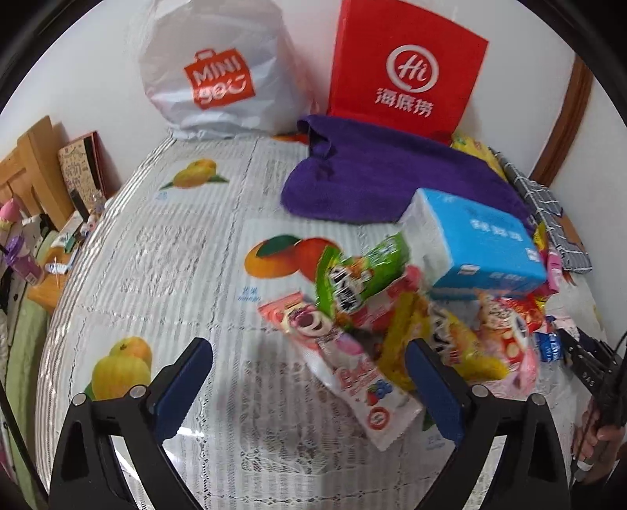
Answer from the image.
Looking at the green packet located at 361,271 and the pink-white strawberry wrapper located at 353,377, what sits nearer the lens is the pink-white strawberry wrapper.
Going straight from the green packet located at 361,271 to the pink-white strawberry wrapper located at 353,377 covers 6.4 centimetres.
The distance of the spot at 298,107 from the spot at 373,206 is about 22.2 centimetres.
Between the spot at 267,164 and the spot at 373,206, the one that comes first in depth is the spot at 373,206.
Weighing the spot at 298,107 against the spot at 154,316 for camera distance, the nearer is the spot at 154,316.
